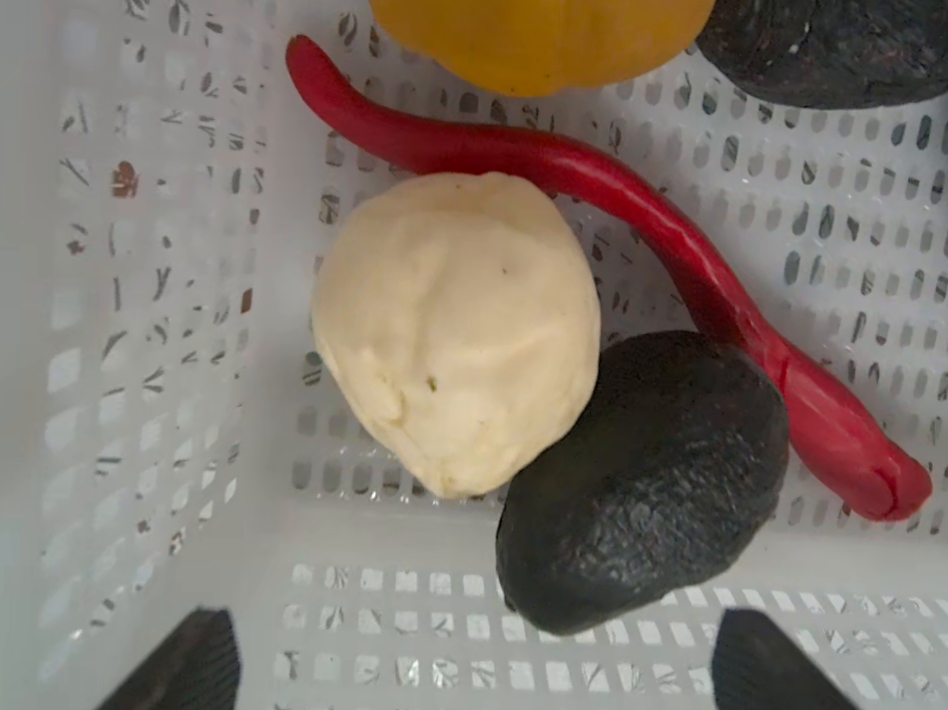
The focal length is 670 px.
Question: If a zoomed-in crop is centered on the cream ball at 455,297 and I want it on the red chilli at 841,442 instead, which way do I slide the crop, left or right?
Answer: Right.

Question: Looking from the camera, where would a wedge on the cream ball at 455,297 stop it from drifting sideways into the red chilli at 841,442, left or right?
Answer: Right.

